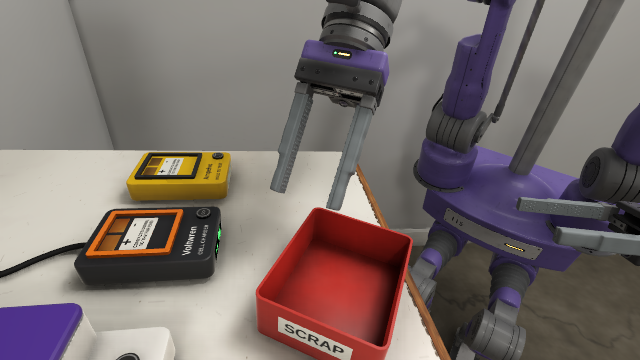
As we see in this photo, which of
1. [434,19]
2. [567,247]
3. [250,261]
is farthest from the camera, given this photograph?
[434,19]

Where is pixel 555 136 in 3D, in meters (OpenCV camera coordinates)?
(0.934, -0.173, 1.252)

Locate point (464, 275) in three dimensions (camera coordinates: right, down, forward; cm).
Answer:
(61.7, 40.8, 134.7)

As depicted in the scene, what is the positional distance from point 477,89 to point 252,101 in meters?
0.640

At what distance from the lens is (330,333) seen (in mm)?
234

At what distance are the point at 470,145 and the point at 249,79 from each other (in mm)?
654

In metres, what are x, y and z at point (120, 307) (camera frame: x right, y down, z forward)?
(-0.179, 0.114, 0.283)

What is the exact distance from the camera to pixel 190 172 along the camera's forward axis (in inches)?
16.46

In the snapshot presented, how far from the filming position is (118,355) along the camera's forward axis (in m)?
0.221

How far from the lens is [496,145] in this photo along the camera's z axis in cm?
123.5

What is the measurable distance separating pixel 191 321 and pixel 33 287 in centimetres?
15.5

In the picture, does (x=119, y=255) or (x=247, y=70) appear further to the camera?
(x=247, y=70)

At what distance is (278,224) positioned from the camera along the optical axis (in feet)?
1.287

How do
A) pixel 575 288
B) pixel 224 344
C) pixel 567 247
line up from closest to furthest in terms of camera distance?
1. pixel 224 344
2. pixel 567 247
3. pixel 575 288

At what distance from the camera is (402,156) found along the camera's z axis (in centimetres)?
120.0

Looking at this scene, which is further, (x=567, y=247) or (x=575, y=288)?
(x=575, y=288)

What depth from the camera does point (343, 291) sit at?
1.031 feet

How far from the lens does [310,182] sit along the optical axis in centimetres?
47.6

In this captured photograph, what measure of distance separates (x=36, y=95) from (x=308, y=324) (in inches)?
31.52

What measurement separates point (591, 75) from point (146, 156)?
1.429 meters

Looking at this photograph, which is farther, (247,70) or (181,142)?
(181,142)

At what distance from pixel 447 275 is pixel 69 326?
1.373 m

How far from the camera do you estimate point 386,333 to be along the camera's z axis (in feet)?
0.868
